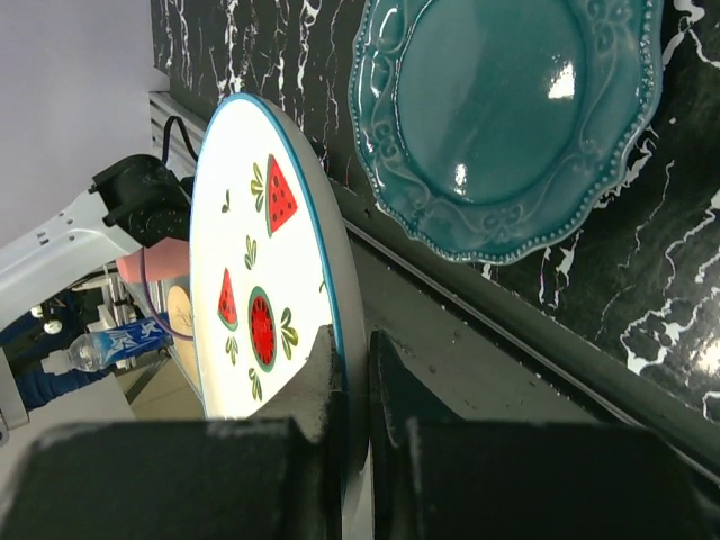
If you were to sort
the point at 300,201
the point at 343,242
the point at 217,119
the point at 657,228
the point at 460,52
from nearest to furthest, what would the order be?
the point at 343,242 < the point at 300,201 < the point at 217,119 < the point at 657,228 < the point at 460,52

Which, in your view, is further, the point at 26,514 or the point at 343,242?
the point at 343,242

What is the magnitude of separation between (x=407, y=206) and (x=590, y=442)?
0.297 metres

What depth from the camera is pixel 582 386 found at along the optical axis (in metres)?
0.279

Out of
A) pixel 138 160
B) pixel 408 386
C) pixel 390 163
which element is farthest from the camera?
pixel 138 160

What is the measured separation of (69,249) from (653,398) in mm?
492

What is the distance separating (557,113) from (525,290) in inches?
4.39

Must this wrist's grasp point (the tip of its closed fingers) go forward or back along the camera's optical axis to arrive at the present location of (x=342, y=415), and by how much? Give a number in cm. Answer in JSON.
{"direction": "back", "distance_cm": 7.5}

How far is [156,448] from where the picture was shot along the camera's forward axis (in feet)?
0.106

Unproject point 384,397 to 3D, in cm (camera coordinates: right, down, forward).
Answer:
(0.4, 2.3, 8.4)

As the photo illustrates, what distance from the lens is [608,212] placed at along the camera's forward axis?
23.8 cm

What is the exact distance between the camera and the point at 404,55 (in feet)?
0.981

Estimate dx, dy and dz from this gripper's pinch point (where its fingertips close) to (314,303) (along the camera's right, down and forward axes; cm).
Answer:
(-1.6, -0.9, 0.9)

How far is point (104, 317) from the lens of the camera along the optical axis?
4.373 ft

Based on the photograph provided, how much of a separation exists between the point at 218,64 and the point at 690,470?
569 millimetres

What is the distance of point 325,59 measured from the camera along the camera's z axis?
0.375 meters

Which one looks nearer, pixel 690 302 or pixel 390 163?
pixel 690 302

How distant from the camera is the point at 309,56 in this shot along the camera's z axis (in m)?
0.389

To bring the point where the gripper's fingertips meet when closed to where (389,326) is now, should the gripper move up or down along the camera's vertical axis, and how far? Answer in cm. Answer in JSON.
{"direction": "down", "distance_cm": 2.7}

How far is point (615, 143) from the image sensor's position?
0.206m

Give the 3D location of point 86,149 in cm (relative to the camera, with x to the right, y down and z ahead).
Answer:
(-43.7, -19.8, 68.5)

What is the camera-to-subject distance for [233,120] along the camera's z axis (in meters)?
0.189

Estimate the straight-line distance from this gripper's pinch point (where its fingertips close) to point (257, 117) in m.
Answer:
0.091

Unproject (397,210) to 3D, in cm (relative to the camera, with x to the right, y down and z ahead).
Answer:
(2.5, -4.7, 32.7)

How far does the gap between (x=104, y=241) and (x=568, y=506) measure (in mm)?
492

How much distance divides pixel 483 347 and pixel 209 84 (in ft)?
1.502

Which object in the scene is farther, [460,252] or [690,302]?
[460,252]
